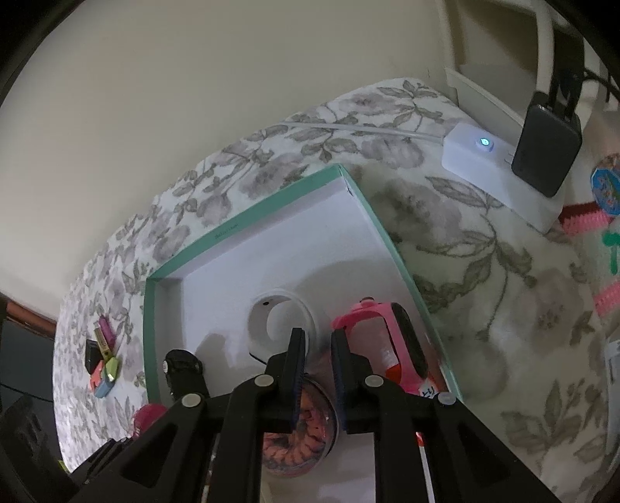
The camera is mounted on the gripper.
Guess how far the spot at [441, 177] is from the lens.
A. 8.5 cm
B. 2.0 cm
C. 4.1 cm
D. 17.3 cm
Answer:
D.
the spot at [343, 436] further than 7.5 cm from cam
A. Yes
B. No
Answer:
A.
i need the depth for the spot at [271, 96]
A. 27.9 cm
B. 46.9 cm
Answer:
A.
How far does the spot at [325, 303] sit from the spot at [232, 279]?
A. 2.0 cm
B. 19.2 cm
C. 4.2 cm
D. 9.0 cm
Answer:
D.
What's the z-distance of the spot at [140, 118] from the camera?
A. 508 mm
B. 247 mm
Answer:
B.
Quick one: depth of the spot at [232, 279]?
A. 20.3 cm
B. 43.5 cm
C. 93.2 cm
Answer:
A.
